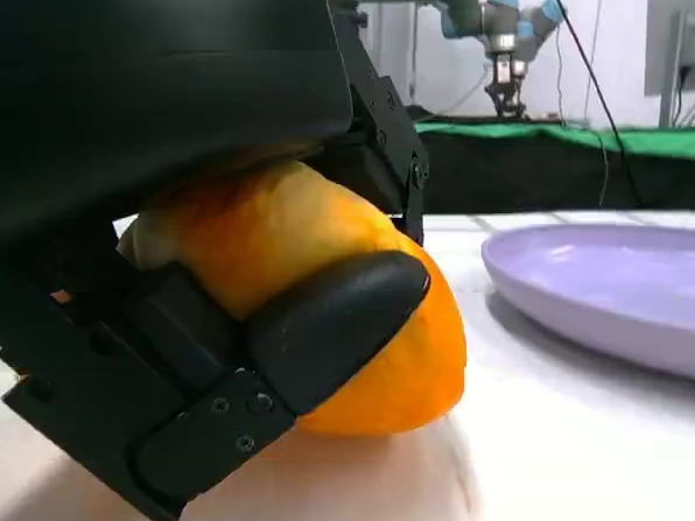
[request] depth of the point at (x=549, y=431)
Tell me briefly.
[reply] 14.7 cm from the camera.
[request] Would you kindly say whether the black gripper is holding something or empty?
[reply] The gripper is closed around an orange and yellowish object.
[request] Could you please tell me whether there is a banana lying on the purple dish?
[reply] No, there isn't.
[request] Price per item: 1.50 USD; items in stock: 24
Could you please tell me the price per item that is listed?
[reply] The listed price per item is 1.50 USD.
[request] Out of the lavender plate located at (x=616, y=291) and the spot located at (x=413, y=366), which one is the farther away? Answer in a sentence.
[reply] The lavender plate is farther.
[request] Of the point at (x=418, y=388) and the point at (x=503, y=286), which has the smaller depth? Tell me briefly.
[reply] Looks like the point at (x=418, y=388).
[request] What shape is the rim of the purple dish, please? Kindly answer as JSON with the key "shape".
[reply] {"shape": "round"}
